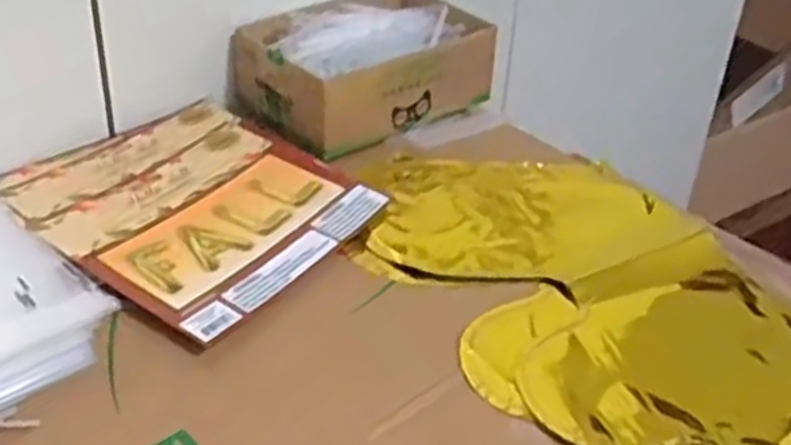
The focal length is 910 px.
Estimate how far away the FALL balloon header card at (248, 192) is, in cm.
61.7
